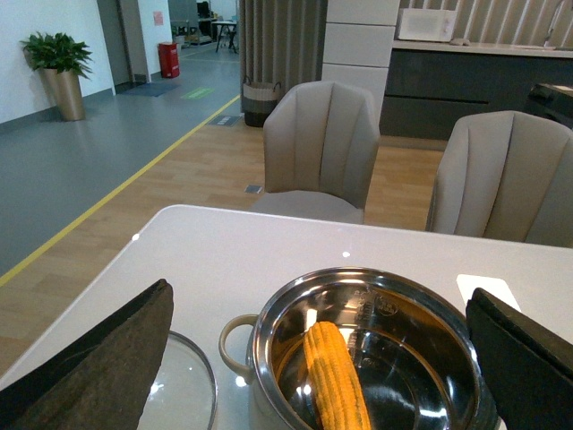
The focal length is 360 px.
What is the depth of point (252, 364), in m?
0.34
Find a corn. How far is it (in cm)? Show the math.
Position in the image: (335, 384)
Opposite edges: (311, 384), (356, 372)
Span in the image = √((356 - 311)² + (384 - 372)²) = 47 px
Real span ≈ 4.7 cm
Distance = focal length · real span / span in the image = 360 · 4.7 / 47 = 36.0 cm
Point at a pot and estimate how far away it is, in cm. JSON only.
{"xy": [410, 348], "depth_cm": 42.6}
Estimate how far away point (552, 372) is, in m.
0.07
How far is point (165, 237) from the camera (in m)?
0.76
